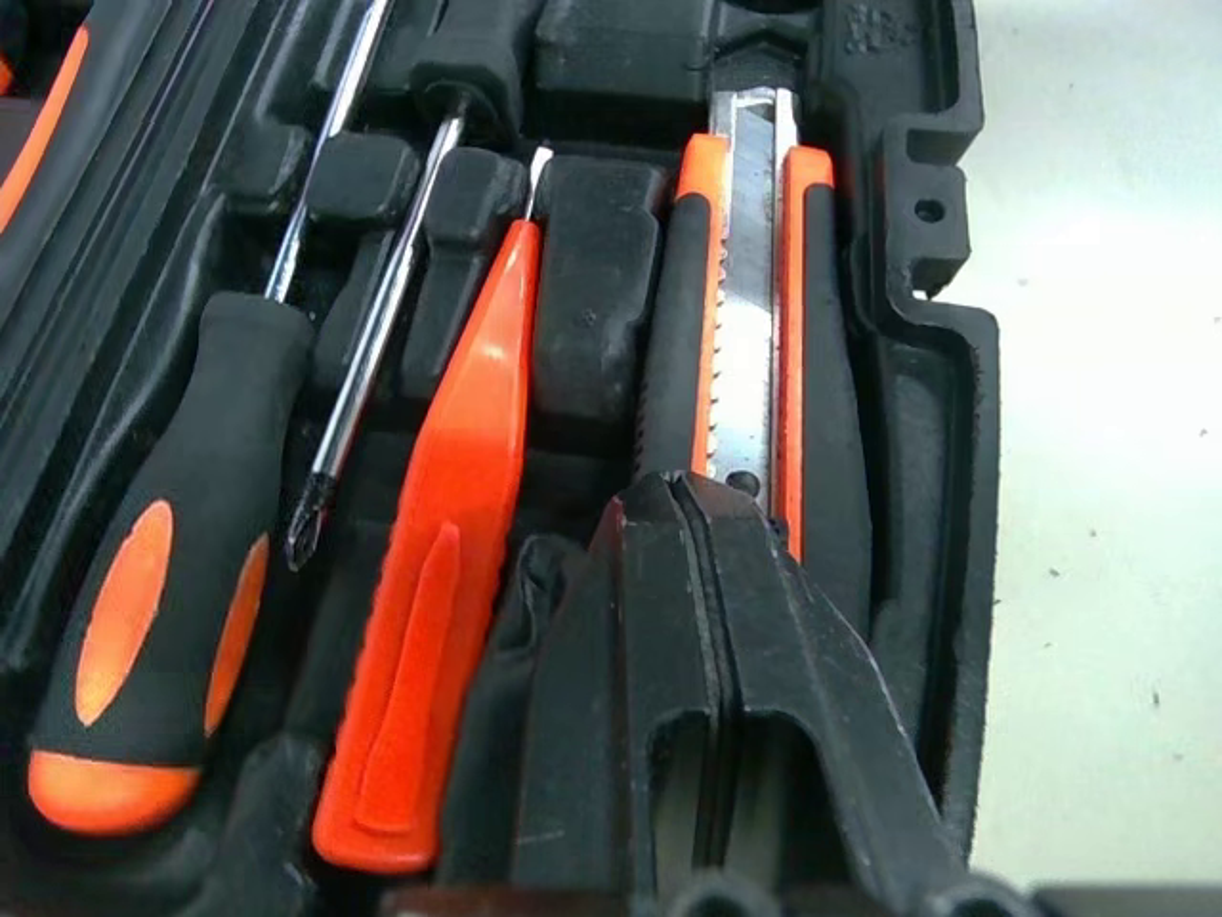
the orange-black handled screwdriver at pixel (155,631) aperture needed	0.022 m
the orange-black handled screwdriver at pixel (155,631) tip-to-tip length	0.106 m
the orange-black handled screwdriver at pixel (155,631) depth (from camera)	0.105 m
